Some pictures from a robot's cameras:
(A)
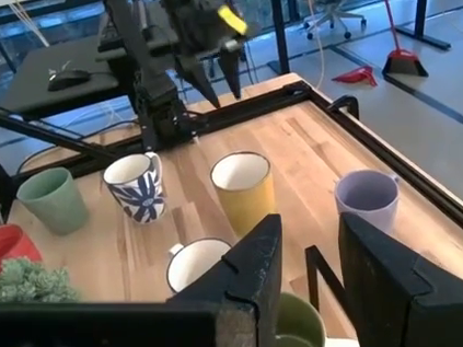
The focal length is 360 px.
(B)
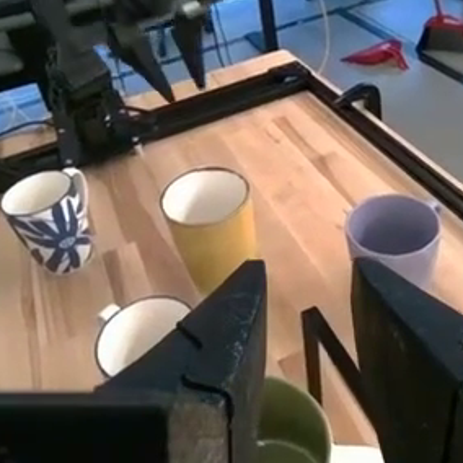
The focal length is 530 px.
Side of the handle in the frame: right.
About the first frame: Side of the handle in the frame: right.
